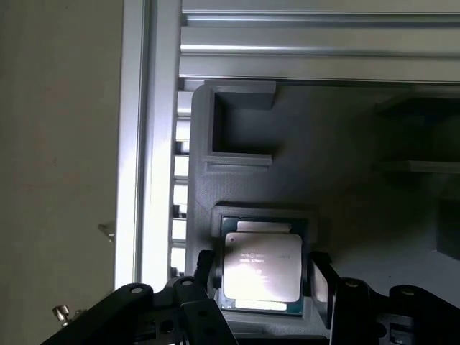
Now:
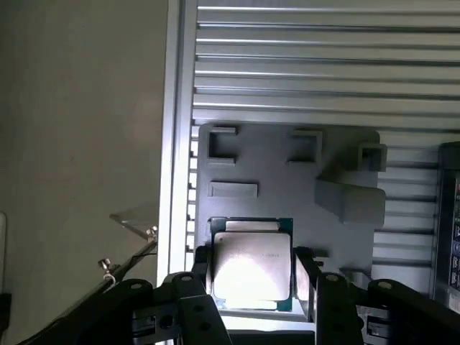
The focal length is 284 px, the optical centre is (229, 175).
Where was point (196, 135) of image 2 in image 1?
[187, 110]
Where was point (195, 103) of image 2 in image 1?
[183, 46]
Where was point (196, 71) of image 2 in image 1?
out of view
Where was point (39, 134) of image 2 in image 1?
[15, 133]
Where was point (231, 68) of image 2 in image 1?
out of view
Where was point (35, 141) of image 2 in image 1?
[11, 141]
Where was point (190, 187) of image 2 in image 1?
[175, 214]
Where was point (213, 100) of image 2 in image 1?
[220, 40]
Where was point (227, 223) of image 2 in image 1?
moved
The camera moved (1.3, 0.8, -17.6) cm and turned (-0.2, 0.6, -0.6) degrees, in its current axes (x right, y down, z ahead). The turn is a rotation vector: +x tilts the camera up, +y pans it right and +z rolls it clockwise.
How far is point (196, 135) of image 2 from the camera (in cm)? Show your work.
Same point in image 1: (187, 110)
Lens distortion: small
With the camera's turn undone = (187, 110) rotated by (0.2, -0.6, 0.6) degrees = (185, 108)
Parallax in y = 108 − 135 = -27 px
Pixels from centre = 108 − 175 = -67 px
Depth = (focal length × move down − pixels from centre × move ahead) ÷ parallax = (284 × 0.8 − (-67) × (-17.6)) ÷ (-27) = (227.2 − 1179.2) ÷ (-27) = -952 ÷ (-27) = 35.3 cm
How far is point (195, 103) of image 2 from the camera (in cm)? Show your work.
Same point in image 1: (183, 46)
Lens distortion: small
With the camera's turn undone = (183, 46) rotated by (0.2, -0.6, 0.6) degrees = (181, 44)
Parallax in y = 44 − 103 = -59 px
Pixels from centre = 44 − 175 = -131 px
Depth = (focal length × move down − pixels from centre × move ahead) ÷ parallax = (284 × 0.8 − (-131) × (-17.6)) ÷ (-59) = (227.2 − 2305.6) ÷ (-59) = -2078.4 ÷ (-59) = 35.2 cm
